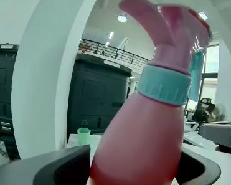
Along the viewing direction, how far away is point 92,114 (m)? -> approx. 0.700 m
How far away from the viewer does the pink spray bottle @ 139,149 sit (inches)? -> approx. 2.2 in
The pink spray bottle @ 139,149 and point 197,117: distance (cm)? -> approx. 280.9 cm
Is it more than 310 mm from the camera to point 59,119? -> yes
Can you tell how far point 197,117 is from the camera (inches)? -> approx. 72.6 in
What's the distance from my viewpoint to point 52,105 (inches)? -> approx. 13.6 in
